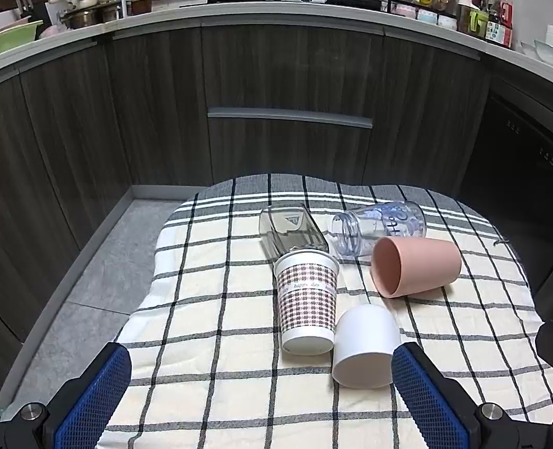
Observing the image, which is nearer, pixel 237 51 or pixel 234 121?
pixel 237 51

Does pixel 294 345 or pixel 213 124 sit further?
pixel 213 124

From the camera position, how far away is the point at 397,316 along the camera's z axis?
35.4 centimetres

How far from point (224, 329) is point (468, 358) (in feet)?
0.959

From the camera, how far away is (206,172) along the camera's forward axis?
1263 mm

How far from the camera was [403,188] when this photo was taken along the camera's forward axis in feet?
1.927

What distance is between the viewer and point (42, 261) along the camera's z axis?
77.0cm

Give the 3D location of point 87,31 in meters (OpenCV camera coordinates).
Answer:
(-0.624, -0.681, 0.787)

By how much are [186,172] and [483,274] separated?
114.5 centimetres

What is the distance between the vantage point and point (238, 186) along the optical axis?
57.0 cm

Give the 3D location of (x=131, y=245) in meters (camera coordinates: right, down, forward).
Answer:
(-0.566, 0.076, 1.145)

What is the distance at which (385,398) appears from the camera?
0.269 m

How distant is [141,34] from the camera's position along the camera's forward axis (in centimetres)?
90.9

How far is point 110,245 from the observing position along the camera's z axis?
44.84 inches

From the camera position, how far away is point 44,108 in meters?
0.701

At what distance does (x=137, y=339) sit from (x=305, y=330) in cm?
18.8

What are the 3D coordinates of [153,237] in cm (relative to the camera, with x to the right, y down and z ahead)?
(-48.6, 4.6, 118.5)

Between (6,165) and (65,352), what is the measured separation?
582 millimetres

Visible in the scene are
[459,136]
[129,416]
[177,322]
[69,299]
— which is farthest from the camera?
[459,136]

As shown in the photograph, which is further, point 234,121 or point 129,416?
point 234,121

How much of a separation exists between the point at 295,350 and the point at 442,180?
1128 mm

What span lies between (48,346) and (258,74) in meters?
1.141

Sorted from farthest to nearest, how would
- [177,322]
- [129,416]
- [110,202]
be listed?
1. [110,202]
2. [177,322]
3. [129,416]
